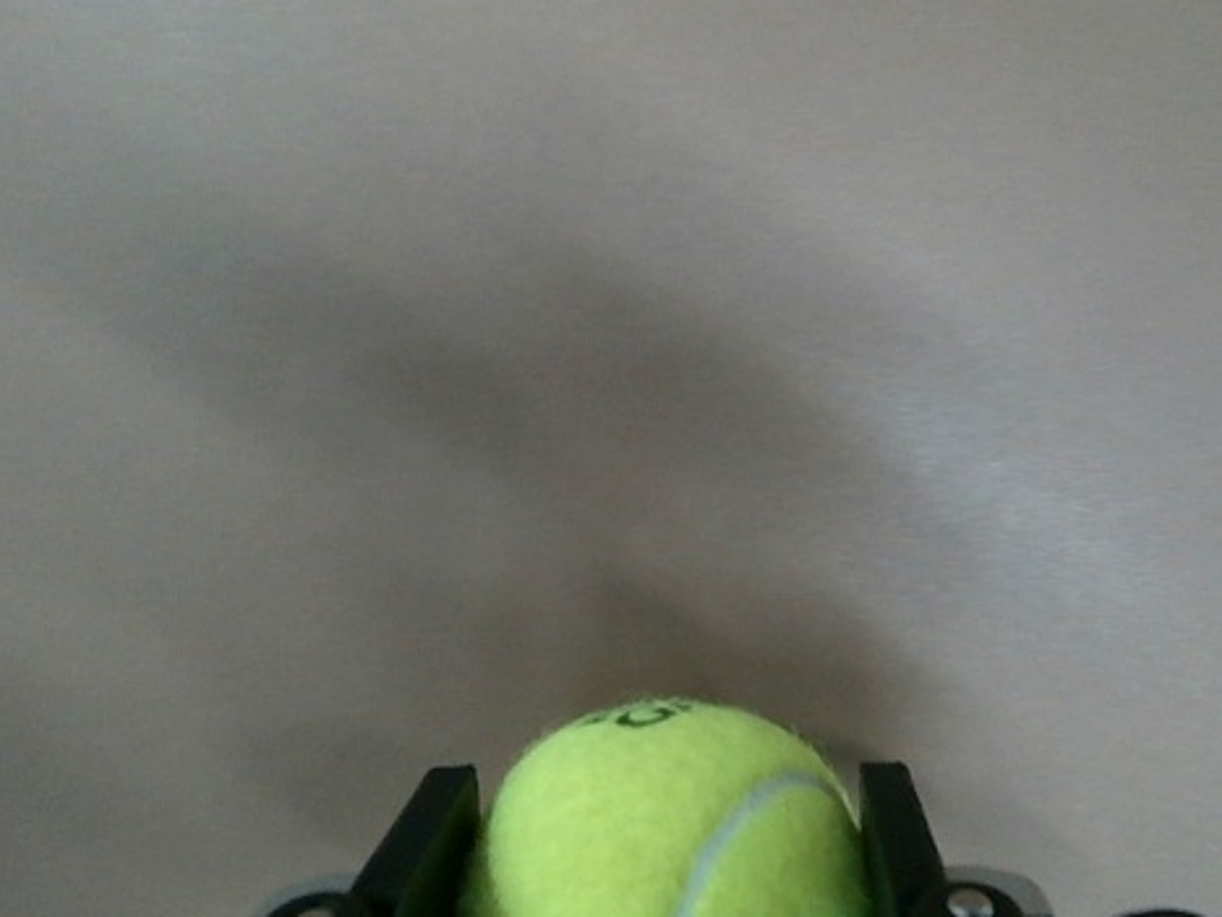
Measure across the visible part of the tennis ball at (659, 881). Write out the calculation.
Physical size ~ 5.0 cm
Opposite edges: (471, 881), (862, 881)
Apparent size = 862 - 471 = 391 px
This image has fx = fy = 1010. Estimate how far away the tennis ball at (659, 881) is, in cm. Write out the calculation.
Distance from the camera = focal length * physical size / apparent size = 1010 * 5.0 / 391 = 12.9 cm
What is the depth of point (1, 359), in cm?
17.2
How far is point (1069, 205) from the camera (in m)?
0.170
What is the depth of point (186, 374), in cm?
17.2
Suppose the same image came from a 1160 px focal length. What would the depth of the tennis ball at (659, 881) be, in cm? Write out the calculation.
Distance from the camera = focal length * physical size / apparent size = 1160 * 5.0 / 391 = 14.8 cm
